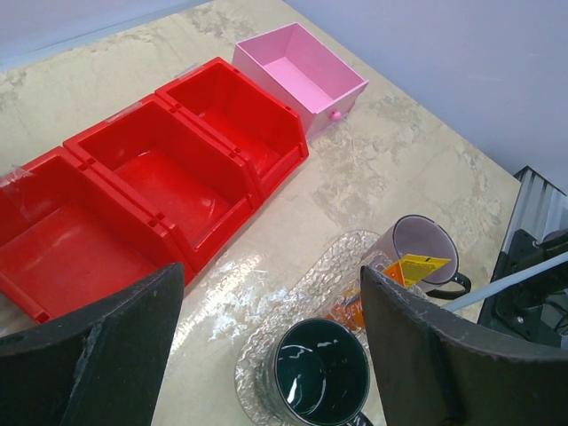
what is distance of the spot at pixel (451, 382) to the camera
It's roughly 2.6 inches from the lens.
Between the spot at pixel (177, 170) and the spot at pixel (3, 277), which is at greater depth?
I think the spot at pixel (177, 170).
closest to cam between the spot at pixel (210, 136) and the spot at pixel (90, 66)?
The spot at pixel (210, 136) sits closer.
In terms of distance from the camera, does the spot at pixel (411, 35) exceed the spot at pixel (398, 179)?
yes
